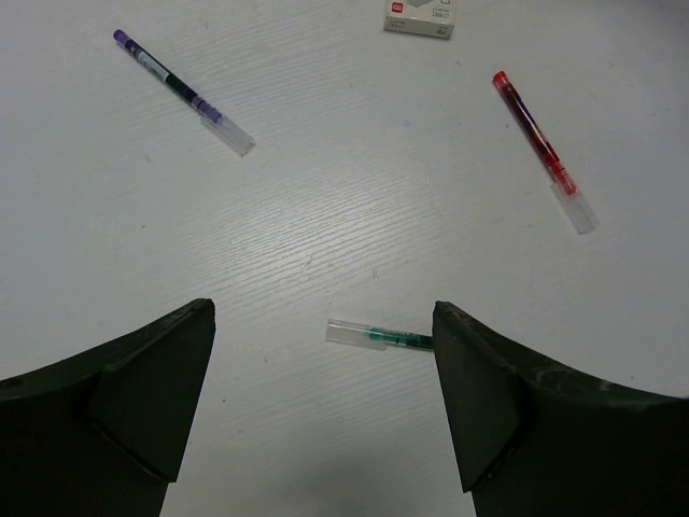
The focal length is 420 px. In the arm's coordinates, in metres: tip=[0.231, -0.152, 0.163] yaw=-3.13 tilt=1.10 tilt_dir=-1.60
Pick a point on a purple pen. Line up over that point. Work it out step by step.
Purple pen: at (213, 119)
Spot straight below the gripper: (314, 332)
Gap right in the picture: about -0.078 m
Gap up in the picture: about 0.160 m
Picture right, in the arm's axes = (cos(yaw), sin(yaw)) = (cos(-3.13), sin(-3.13)) = (-1.000, -0.012)
Picture up, in the arm's axes = (-sin(yaw), cos(yaw)) = (0.012, -1.000)
Move = gap right * picture right + gap up * picture up = -0.078 * (-1.000, -0.012) + 0.160 * (0.012, -1.000) = (0.080, -0.159) m
Goal = tip + move = (0.231, -0.152) + (0.080, -0.159) = (0.311, -0.311) m
Distance to move = sqrt(0.080^2 + (-0.159)^2) = 0.178 m
Lined up before moving (within 0.02 m)? 0.178 >= 0.02, so no
